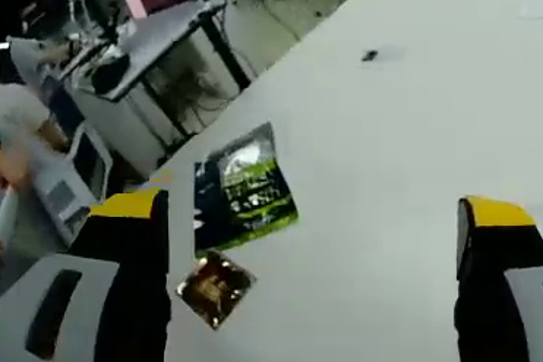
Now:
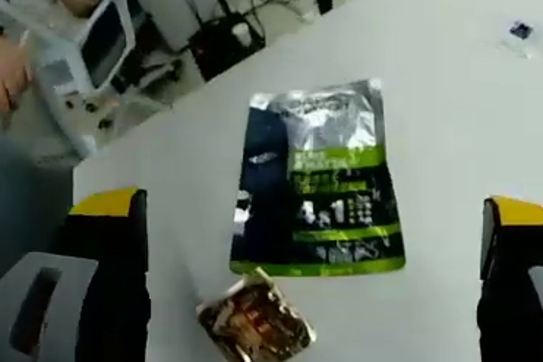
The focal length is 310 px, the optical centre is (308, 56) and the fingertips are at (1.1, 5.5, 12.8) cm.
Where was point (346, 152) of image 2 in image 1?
[255, 167]
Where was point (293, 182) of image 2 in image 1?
[225, 193]
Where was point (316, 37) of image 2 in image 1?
[233, 110]
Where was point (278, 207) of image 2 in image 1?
[219, 211]
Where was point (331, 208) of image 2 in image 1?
[249, 199]
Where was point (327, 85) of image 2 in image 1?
[241, 134]
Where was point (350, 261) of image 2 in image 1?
[265, 224]
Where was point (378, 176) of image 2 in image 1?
[275, 173]
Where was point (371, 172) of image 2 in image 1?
[270, 172]
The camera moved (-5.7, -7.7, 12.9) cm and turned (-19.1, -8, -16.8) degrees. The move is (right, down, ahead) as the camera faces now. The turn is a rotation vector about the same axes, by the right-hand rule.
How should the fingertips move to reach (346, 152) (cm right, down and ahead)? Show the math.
In image 1: (255, 167)
Lens distortion: small
Without the rotation = (255, 167) rotated by (19.1, 8, 16.8) degrees = (287, 47)
Shift in y = 47 - 152 = -105 px
Pixels from centre = 47 - 56 = -9 px
Depth = (focal length * move down - pixels from centre * move ahead) / shift = (310 * (-7.7) - (-9) * 12.9) / (-105) = (-2387 - (-116.1)) / (-105) = -2270.9 / (-105) = 21.6 cm
Right of the camera ≈ 2.7 cm
Down from the camera ≈ 6.9 cm
From the fingertips = (right, down, depth) - fingertips = (2.7, 6.9, 21.6) - (1.1, 5.5, 12.8) = (1.6, 1.4, 8.8) cm
Between the fingers? no
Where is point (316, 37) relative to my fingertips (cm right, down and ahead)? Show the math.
In image 1: (233, 110)
Lens distortion: small
Without the rotation = (233, 110) rotated by (19.1, 8, 16.8) degrees = (280, -10)
Shift in y = -10 - 37 = -47 px
Pixels from centre = -10 - 56 = -66 px
Depth = (focal length * move down - pixels from centre * move ahead) / shift = (310 * (-7.7) - (-66) * 12.9) / (-47) = (-2387 - (-851.4)) / (-47) = -1535.6 / (-47) = 32.7 cm
Right of the camera = (x - centre x) * depth / focal length = (316 - 308) * 32.7 / 310 = 0.8 cm
Down from the camera = (y - centre y) * depth / focal length = (37 - 56) * 32.7 / 310 = -2.0 cm
From the fingertips = (right, down, depth) - fingertips = (0.8, -2.0, 32.7) - (1.1, 5.5, 12.8) = (-0.3, -7.5, 19.9) cm
Between the fingers? no
